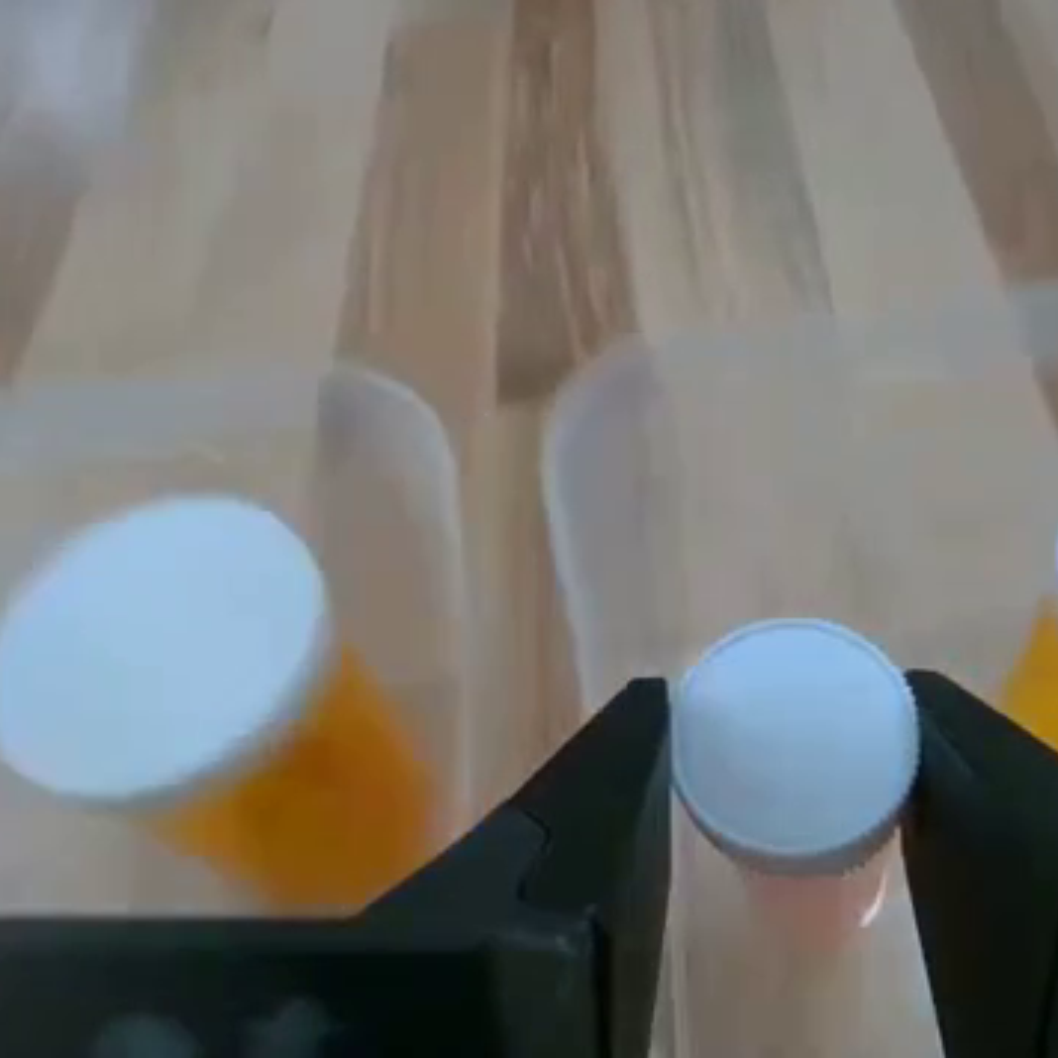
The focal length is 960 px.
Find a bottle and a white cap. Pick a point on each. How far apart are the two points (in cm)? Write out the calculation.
Bottle: pixel (185, 708), depth ≈ 12.0 cm
White cap: pixel (792, 708), depth ≈ 9.8 cm
Gap across the image ≈ 7.3 cm
Depth gap = 12.0 - 9.8 = 2.2 cm
Total distance = sqrt(gap across the image^2 + depth gap^2) = sqrt(7.3^2 + 2.2^2) = 7.6 cm
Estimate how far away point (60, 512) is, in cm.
23.1
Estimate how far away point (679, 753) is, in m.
0.10
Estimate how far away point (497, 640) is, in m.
0.20
